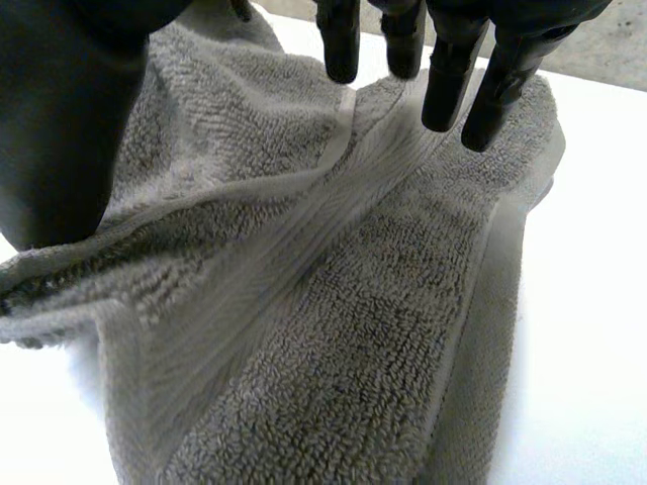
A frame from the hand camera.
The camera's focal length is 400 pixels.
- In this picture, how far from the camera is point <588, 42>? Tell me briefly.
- About 58.1 centimetres.
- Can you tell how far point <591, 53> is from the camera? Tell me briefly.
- 58.4 centimetres or so.
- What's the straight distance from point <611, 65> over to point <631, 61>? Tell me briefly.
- Roughly 2.3 centimetres in a straight line.
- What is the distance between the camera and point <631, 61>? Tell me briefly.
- I'd say 56.2 centimetres.
